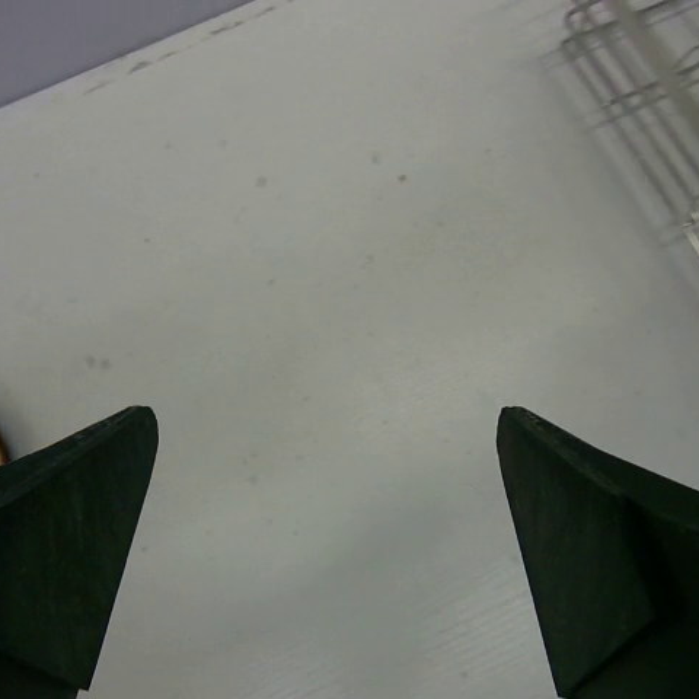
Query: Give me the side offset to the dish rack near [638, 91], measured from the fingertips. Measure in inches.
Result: Right: 9.2 in
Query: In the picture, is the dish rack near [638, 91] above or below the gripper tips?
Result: Above
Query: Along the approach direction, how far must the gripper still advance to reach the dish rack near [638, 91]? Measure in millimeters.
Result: Around 357 mm
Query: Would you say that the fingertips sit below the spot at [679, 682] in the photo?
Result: No
